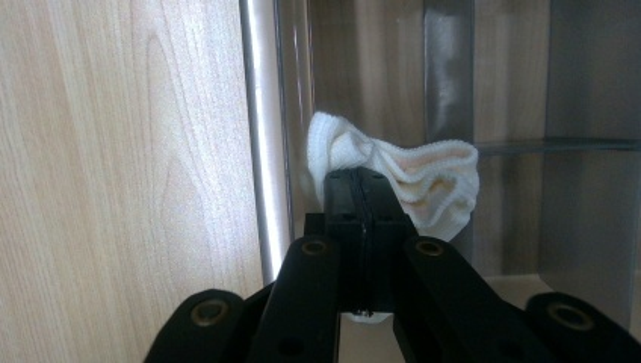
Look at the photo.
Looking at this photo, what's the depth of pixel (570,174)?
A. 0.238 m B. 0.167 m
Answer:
B
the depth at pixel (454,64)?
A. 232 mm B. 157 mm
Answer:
B
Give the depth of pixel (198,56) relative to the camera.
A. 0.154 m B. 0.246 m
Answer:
A
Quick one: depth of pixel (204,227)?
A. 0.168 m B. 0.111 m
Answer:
A
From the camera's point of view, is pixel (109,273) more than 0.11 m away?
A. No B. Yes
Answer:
B
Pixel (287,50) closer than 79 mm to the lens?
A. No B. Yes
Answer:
A
